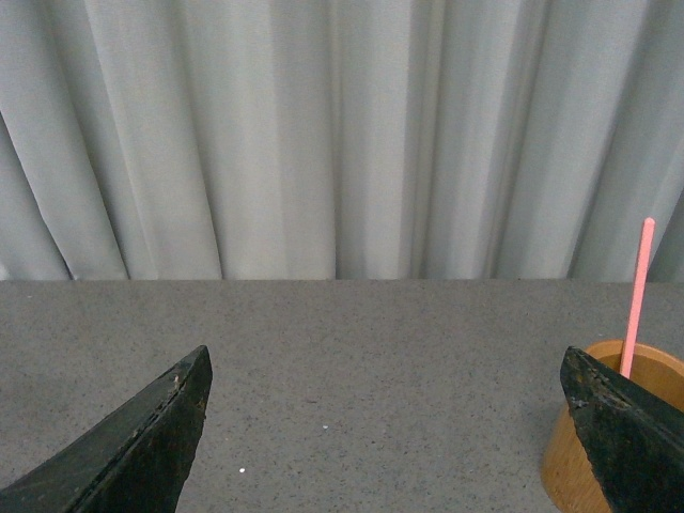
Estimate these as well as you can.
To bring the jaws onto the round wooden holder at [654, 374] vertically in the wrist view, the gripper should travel 6.6 inches down.
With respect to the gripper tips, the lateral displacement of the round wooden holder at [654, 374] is 9.1 inches right.
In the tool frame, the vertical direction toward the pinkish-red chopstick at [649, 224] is down.
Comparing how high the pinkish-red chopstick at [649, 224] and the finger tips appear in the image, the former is higher.
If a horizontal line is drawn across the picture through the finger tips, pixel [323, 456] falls below it.
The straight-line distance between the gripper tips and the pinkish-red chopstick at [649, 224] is 12.5 inches.
